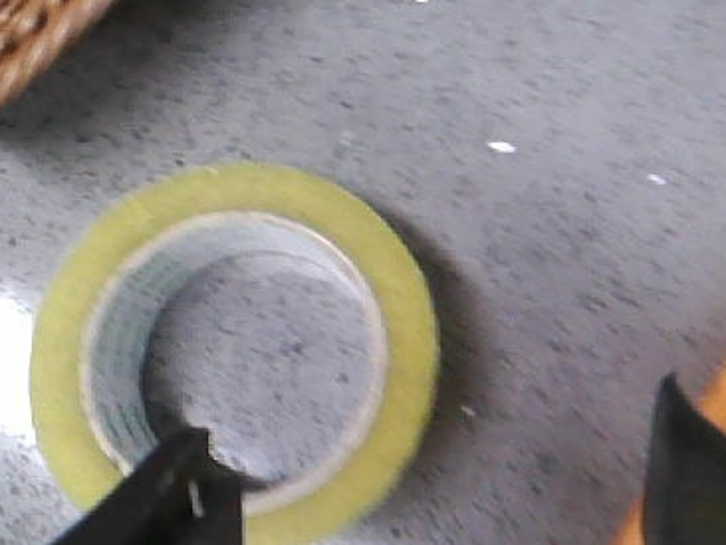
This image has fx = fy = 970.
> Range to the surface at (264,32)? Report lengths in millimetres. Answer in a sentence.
Seen from the camera, the surface at (264,32) lies at a depth of 331 millimetres.
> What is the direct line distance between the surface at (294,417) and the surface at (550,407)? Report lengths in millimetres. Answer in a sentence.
Going straight from the surface at (294,417) to the surface at (550,407) covers 81 millimetres.
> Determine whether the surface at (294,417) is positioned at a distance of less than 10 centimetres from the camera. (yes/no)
no
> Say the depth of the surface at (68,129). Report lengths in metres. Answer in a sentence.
From the viewpoint of this photo, the surface at (68,129) is 0.329 metres away.
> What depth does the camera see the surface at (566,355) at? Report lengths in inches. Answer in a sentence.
The estimated depth of the surface at (566,355) from the camera is 12.2 inches.
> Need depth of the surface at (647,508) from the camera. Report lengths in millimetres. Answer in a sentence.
The estimated depth of the surface at (647,508) from the camera is 114 millimetres.
